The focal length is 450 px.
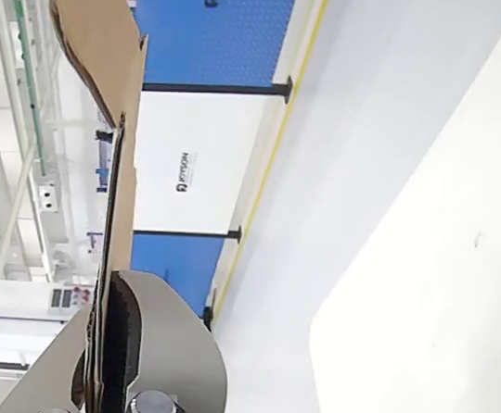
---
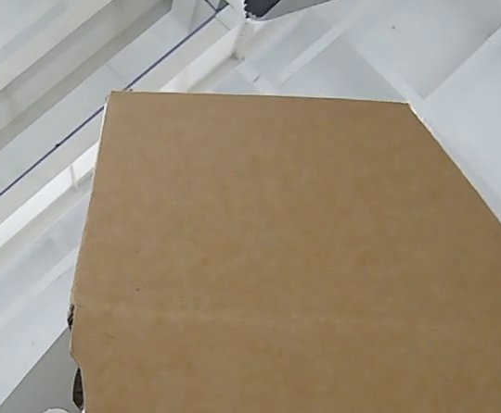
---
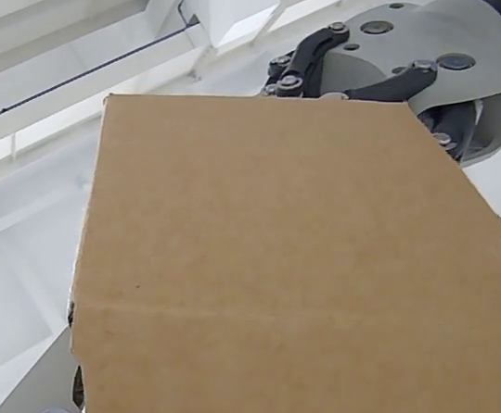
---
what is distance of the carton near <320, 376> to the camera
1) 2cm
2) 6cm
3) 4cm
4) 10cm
2
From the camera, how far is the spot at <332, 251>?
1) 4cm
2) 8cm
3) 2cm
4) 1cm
2
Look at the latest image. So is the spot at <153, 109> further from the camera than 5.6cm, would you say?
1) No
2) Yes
2
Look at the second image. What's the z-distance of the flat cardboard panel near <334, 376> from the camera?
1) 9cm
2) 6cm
2
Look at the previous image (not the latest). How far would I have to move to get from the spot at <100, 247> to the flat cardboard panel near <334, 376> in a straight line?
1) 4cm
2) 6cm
1
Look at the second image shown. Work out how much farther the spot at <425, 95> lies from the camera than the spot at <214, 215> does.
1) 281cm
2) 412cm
2
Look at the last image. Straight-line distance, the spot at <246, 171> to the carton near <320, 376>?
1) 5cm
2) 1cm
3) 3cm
1
